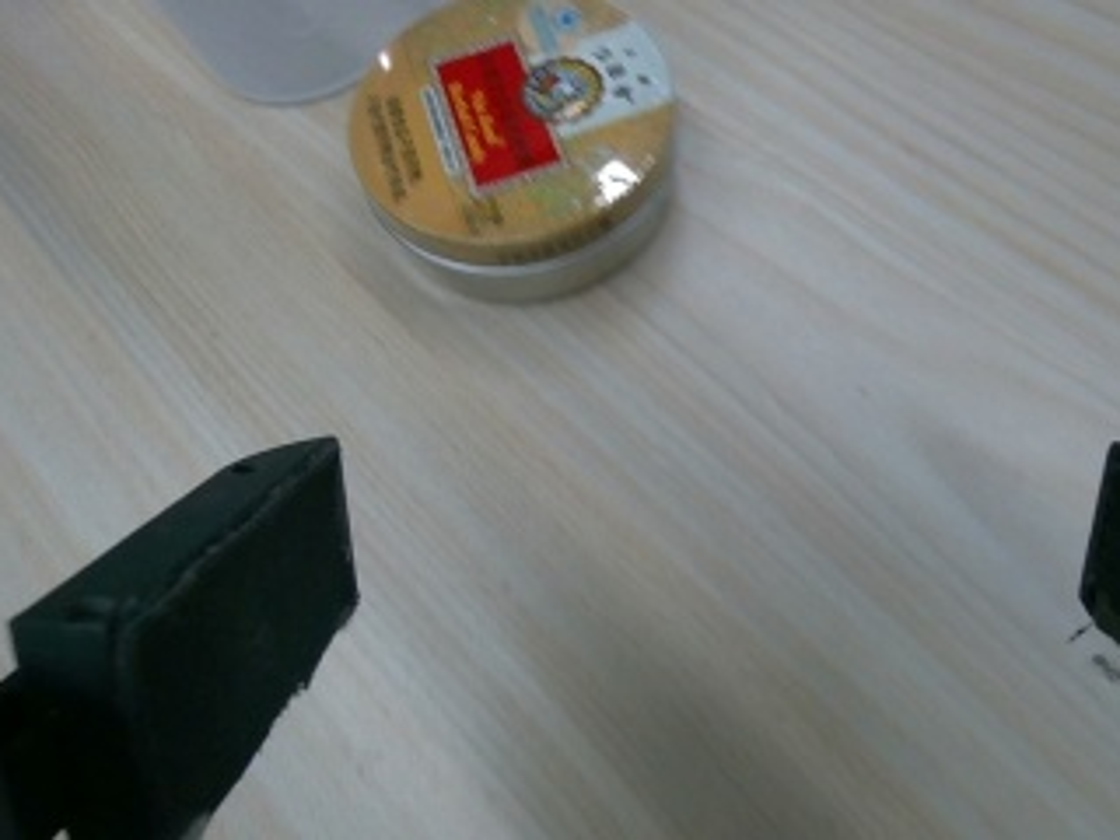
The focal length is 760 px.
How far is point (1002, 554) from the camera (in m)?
0.145
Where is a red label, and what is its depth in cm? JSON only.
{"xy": [509, 148], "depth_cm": 15.9}
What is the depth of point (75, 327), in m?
0.171
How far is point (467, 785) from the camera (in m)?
0.135
